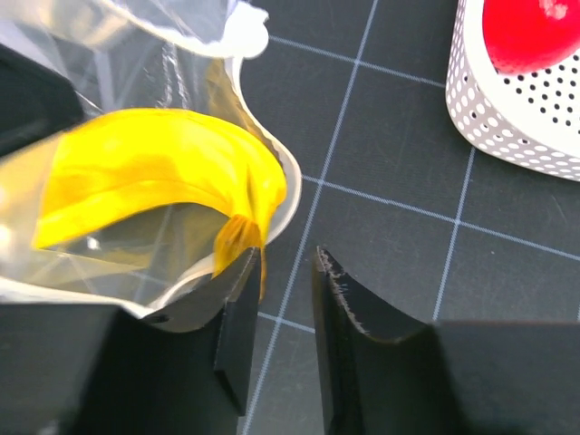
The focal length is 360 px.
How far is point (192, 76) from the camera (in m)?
0.280
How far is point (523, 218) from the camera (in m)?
0.271
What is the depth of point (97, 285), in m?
0.257
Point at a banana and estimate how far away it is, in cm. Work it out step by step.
Location: (130, 162)
Edge pixels: (52, 166), (272, 214)
Apparent size = √((272 − 52)² + (214 − 166)²) = 225 px
True size ≈ 12.7 cm
Distance from the camera = focal length × true size ÷ apparent size = 360 × 12.7 ÷ 225 = 20.3 cm
